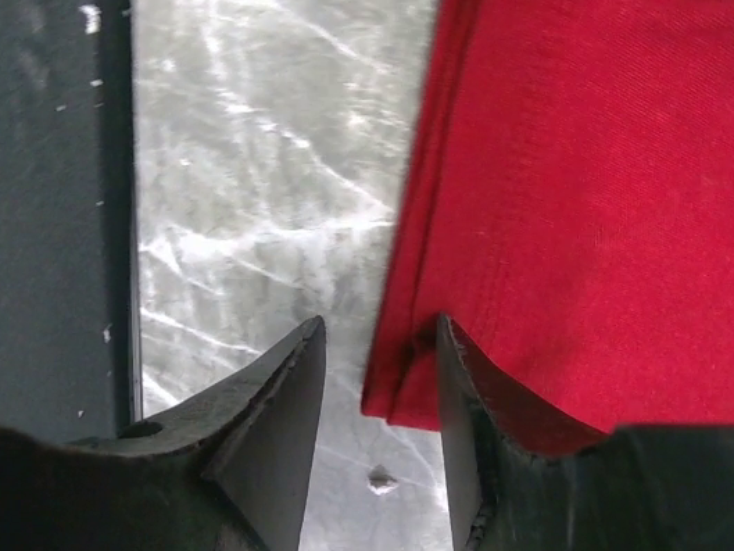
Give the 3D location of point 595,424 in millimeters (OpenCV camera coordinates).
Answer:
(71, 46, 165)

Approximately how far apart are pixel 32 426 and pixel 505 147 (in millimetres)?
151

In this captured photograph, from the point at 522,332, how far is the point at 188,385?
3.79 inches

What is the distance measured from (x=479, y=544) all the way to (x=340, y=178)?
92 mm

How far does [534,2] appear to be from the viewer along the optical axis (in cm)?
12.1

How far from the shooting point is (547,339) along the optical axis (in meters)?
0.154

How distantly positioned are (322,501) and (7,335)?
10.2 cm

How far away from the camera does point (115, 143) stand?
0.133 m

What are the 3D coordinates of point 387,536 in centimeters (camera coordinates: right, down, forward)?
(0.7, 8.7, 18.3)

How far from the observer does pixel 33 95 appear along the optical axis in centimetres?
12.7

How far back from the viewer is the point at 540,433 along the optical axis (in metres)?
0.073

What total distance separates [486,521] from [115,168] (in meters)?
0.117

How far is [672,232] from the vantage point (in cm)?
14.3

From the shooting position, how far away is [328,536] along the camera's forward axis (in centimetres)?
18.2

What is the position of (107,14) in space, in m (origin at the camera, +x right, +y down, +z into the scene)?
(-0.057, -0.058, 0.122)

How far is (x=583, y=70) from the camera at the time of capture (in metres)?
0.128

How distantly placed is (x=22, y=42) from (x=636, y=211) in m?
0.153

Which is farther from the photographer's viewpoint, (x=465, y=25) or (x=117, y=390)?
(x=117, y=390)

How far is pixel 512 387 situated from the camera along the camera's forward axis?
0.095m

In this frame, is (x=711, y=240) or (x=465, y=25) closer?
(x=465, y=25)

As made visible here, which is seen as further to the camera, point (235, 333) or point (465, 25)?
point (235, 333)
